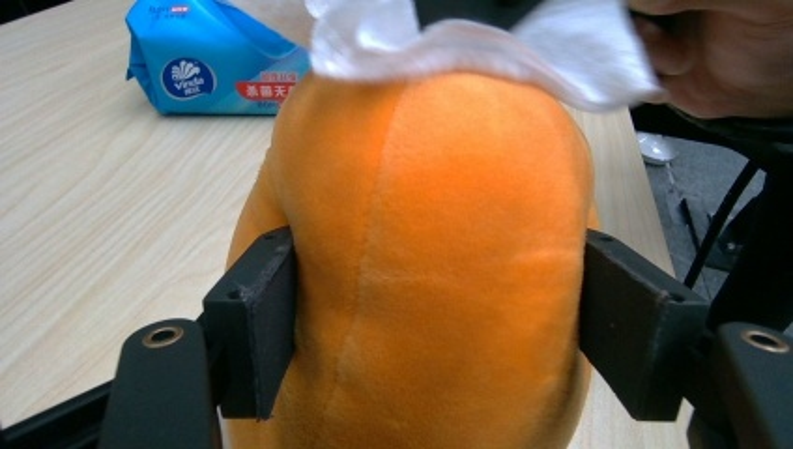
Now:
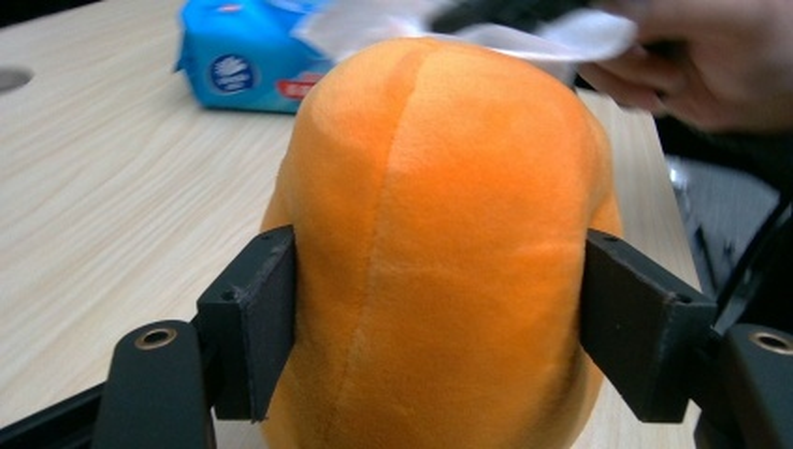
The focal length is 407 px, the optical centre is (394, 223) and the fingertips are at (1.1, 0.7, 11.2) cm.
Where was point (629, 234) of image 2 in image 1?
[603, 221]
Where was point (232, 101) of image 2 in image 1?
[191, 106]
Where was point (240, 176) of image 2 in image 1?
[201, 185]
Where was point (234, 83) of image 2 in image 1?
[191, 87]
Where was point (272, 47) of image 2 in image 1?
[226, 48]
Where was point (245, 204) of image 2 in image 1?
[207, 215]
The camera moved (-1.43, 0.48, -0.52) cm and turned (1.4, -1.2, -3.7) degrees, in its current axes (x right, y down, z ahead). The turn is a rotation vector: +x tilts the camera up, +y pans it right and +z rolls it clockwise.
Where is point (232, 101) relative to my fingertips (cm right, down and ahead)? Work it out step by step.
Match in image 1: (191, 106)
Lens distortion: small
With the camera's turn undone = (191, 106) rotated by (-1.4, 1.2, 3.7) degrees = (210, 105)
Parallax in x = 210 − 232 = -22 px
Pixels from centre = 210 − 394 = -184 px
Depth = (focal length × move right − pixels from centre × move ahead) / parallax = (407 × (-1.43) − (-184) × (-0.52)) / (-22) = (-582.01 − 95.68) / (-22) = -677.69 / (-22) = 30.8 cm
Right of the camera = (x − centre x) × depth / focal length = (232 − 394) × 30.8 / 407 = -12.3 cm
Down from the camera = (y − centre y) × depth / focal length = (101 − 223) × 30.8 / 407 = -9.2 cm
Offset = (right, down, depth) − fingertips = (-12.3, -9.2, 30.8) − (1.1, 0.7, 11.2) = (-13.4, -9.9, 19.6) cm
Between the fingers? no
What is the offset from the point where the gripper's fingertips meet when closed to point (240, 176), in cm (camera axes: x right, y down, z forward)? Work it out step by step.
Match in image 1: (201, 185)
Lens distortion: small
With the camera's turn undone = (201, 185) rotated by (-1.4, 1.2, 3.7) degrees = (214, 183)
Parallax in x = 214 − 240 = -26 px
Pixels from centre = 214 − 394 = -180 px
Depth = (focal length × move right − pixels from centre × move ahead) / parallax = (407 × (-1.43) − (-180) × (-0.52)) / (-26) = (-582.01 − 93.6) / (-26) = -675.61 / (-26) = 26.0 cm
Right of the camera = (x − centre x) × depth / focal length = (240 − 394) × 26.0 / 407 = -9.8 cm
Down from the camera = (y − centre y) × depth / focal length = (176 − 223) × 26.0 / 407 = -3.0 cm
Offset = (right, down, depth) − fingertips = (-9.8, -3.0, 26.0) − (1.1, 0.7, 11.2) = (-10.9, -3.7, 14.8) cm
Between the fingers? no
